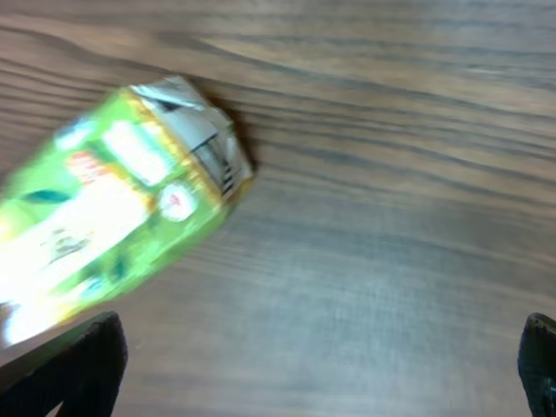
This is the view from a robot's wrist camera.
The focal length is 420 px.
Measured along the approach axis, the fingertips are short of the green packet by sixty-five millimetres.
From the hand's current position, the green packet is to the left.
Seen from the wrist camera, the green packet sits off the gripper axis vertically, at six millimetres up.
